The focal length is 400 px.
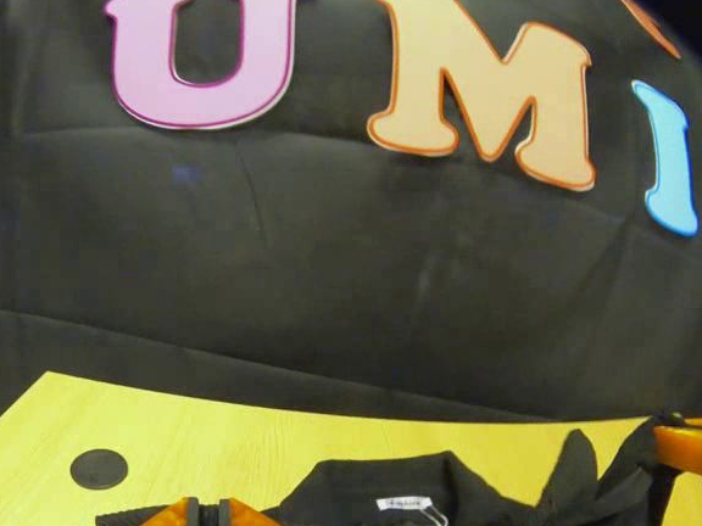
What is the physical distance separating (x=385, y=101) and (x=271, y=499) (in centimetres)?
49.6

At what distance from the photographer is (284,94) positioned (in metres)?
0.446

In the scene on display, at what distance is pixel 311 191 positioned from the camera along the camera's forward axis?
18.70 inches

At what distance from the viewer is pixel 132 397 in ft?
1.029

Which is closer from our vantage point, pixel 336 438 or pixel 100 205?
pixel 336 438

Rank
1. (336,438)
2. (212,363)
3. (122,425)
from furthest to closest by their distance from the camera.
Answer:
(212,363), (336,438), (122,425)

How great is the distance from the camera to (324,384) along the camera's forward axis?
52.9cm

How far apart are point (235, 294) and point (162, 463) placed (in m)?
0.283

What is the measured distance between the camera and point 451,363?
21.68 inches

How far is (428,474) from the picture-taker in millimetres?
303

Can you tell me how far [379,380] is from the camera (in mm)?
539

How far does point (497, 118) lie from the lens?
1.501 ft

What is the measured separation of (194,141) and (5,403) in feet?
2.065

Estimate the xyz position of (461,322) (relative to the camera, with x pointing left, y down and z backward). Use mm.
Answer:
(-161, 87, -532)

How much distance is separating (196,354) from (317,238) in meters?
0.254

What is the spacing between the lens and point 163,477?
8.99 inches

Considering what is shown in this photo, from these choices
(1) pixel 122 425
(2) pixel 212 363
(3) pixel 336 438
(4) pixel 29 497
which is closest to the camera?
(4) pixel 29 497

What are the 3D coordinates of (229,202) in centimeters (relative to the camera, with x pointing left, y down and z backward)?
(14.9, -9.0, -46.9)

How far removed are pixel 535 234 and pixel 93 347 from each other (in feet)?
2.231

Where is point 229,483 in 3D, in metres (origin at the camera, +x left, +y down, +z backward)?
(0.083, 0.197, -0.246)

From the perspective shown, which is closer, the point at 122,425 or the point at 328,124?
the point at 122,425

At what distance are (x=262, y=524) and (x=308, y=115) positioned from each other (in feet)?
1.547

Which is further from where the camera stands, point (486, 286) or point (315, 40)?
point (486, 286)
